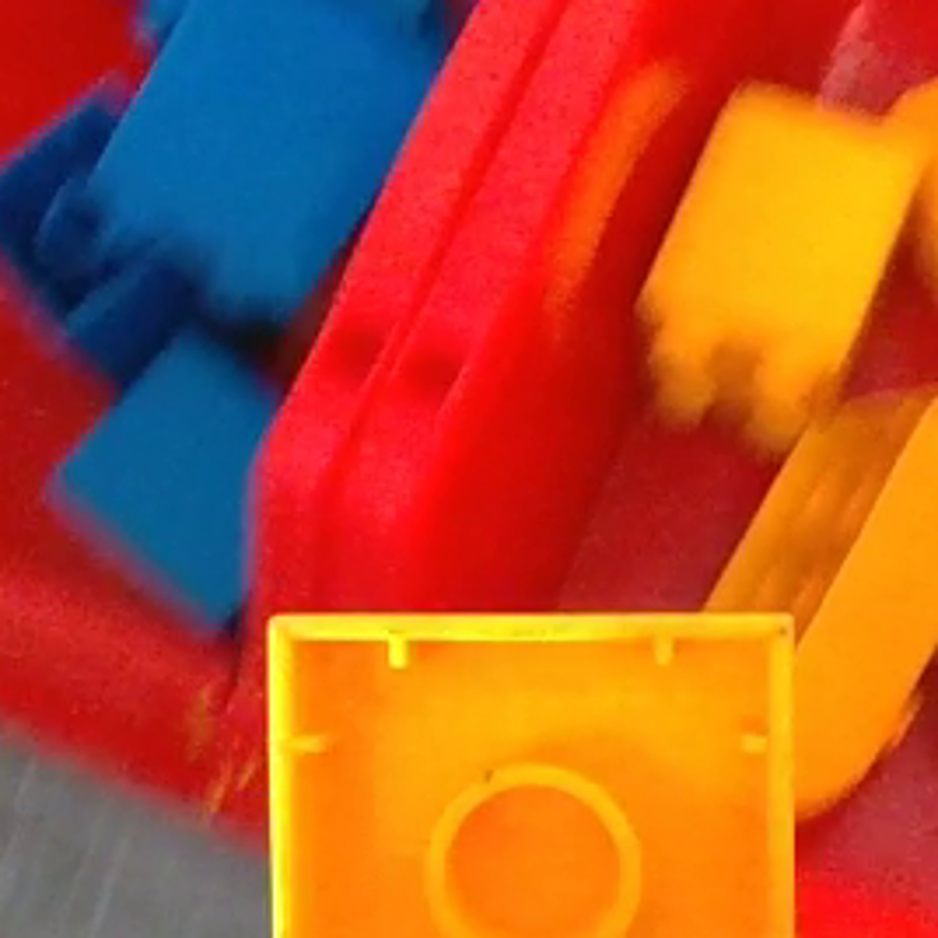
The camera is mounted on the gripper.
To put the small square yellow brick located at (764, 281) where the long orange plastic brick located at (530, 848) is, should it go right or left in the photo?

left

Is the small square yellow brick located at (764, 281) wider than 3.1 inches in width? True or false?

false

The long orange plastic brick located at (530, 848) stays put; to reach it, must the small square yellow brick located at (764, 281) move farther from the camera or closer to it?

closer

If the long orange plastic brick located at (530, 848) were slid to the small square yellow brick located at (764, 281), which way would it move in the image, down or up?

up

